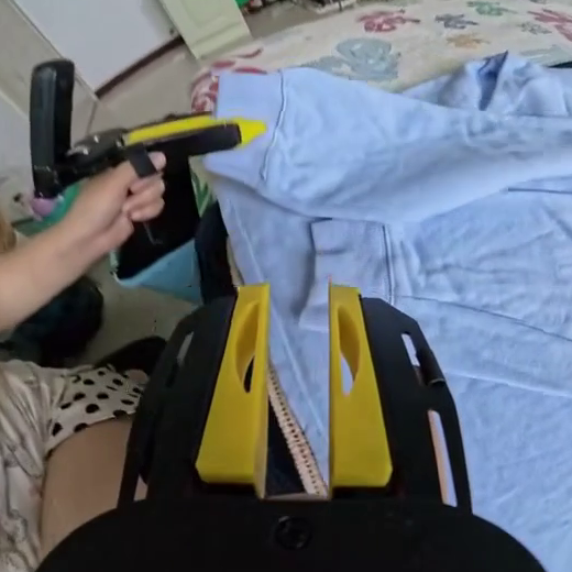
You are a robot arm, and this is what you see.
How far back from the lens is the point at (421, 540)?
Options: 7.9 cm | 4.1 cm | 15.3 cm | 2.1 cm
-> 4.1 cm
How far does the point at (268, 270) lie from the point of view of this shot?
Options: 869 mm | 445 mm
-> 445 mm
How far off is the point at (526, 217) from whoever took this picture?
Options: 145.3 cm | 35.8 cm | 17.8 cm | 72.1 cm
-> 35.8 cm
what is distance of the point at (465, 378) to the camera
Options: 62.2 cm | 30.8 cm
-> 30.8 cm
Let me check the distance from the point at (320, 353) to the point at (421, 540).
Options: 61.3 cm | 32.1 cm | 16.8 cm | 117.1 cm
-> 32.1 cm
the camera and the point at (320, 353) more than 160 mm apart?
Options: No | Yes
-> Yes
